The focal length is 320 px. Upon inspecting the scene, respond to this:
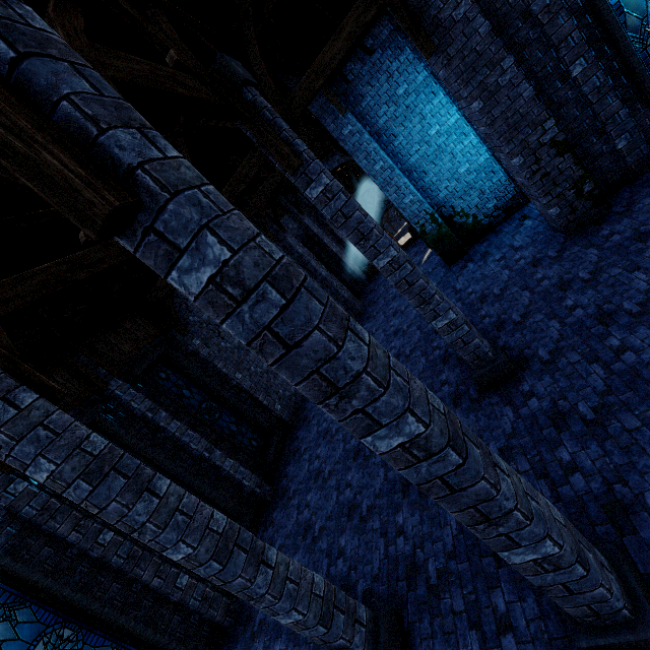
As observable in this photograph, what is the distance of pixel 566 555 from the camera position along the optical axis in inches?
100

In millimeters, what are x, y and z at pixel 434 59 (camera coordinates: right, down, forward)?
(2350, -5717, 6996)

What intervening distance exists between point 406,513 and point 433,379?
10.7 feet

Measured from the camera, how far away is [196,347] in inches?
450

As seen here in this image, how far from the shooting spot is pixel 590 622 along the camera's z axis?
9.64ft

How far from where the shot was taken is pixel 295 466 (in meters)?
10.4

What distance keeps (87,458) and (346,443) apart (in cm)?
681

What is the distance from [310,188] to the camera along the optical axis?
17.4 ft

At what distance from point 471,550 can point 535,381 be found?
10.0 ft

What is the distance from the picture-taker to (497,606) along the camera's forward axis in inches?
159

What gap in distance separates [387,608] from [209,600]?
16.3 ft

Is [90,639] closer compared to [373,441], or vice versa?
[373,441]

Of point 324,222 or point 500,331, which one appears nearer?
point 500,331

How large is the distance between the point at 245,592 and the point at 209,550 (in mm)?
748

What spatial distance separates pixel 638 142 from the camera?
23.8ft

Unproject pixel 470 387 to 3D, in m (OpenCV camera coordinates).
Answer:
(3.14, 1.35, 7.00)

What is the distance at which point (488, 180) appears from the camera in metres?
10.7

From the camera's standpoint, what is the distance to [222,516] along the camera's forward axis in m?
3.91

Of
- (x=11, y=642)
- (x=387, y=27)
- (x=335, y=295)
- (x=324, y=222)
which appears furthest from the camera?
(x=324, y=222)

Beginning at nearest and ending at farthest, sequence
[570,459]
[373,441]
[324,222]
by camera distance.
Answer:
1. [373,441]
2. [570,459]
3. [324,222]

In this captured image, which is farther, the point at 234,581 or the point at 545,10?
the point at 545,10

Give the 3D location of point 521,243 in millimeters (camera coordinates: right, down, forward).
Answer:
(5749, -2392, 9508)

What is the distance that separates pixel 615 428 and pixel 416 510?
11.0 ft
